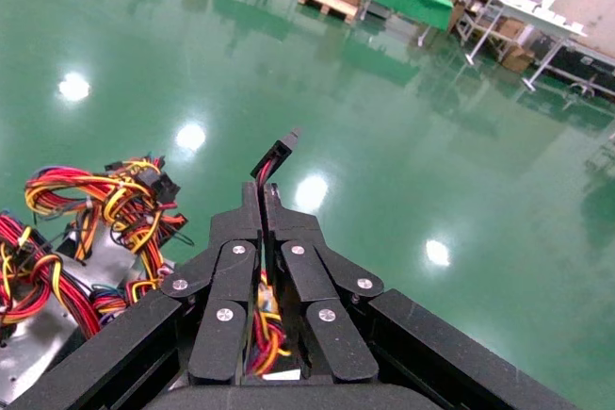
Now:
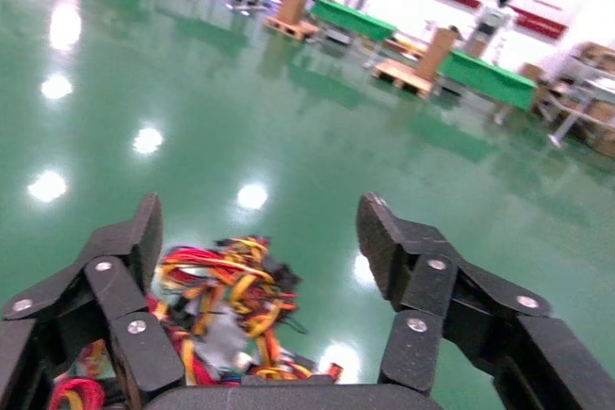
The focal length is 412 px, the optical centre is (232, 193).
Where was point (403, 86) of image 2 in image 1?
[329, 12]
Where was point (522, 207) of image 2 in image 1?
[442, 125]
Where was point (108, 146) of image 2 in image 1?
[21, 94]
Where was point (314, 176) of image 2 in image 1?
[245, 110]
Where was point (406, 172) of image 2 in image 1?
[336, 100]
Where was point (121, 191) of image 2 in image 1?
[40, 141]
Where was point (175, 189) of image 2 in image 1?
[101, 134]
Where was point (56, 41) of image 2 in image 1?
out of view
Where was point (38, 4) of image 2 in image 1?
out of view
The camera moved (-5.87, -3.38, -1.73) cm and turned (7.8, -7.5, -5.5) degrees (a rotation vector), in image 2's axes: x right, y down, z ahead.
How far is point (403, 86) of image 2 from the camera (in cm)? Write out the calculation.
In image 1: (329, 12)
Lens distortion: small
With the camera's turn undone = (329, 12) rotated by (-7.8, 7.5, 5.5) degrees = (396, 82)
Parallax in x = 396 − 403 = -7 px, too small to triangulate
Depth by eye ≈ 426.0 cm
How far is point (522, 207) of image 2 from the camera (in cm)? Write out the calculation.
In image 1: (442, 125)
Lens distortion: small
With the camera's turn undone = (442, 125) rotated by (-7.8, 7.5, 5.5) degrees = (516, 203)
Parallax in x = 516 − 522 = -6 px, too small to triangulate
Depth by eye ≈ 281.7 cm
